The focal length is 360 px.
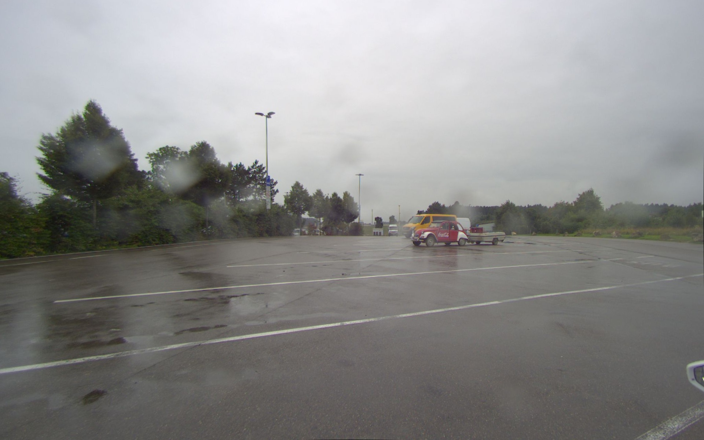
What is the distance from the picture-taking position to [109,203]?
17.1 meters

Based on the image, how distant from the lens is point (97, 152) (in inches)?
641

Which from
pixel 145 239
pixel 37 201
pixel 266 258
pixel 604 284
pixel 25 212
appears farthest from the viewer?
pixel 145 239

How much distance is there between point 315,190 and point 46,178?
95.8 feet

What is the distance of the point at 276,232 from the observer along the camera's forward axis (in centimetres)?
3266

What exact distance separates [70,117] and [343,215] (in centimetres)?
3996

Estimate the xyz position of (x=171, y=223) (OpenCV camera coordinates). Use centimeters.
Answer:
(-1034, 4, 2041)

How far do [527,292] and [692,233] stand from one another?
2706cm

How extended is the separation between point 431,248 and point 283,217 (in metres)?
16.8

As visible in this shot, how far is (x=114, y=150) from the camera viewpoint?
1660 cm

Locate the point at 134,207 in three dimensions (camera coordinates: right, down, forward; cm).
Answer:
(-1117, -75, 1832)

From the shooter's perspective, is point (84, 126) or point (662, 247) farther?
point (662, 247)

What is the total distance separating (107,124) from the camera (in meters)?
17.3

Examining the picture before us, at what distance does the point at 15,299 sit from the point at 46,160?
5843 mm

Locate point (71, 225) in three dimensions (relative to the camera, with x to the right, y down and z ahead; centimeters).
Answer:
(-1195, 13, 1522)

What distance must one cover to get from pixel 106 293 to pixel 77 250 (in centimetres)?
250

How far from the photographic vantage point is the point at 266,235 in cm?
3067

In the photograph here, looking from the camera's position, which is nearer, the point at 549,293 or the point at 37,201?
the point at 549,293

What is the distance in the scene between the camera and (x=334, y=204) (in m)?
49.1

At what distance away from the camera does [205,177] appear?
74.1ft

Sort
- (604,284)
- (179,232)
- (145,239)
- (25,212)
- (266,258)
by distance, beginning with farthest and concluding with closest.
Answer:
(179,232) > (145,239) > (25,212) > (266,258) > (604,284)

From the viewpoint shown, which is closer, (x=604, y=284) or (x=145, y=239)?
(x=604, y=284)

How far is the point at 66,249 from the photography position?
15.0 m
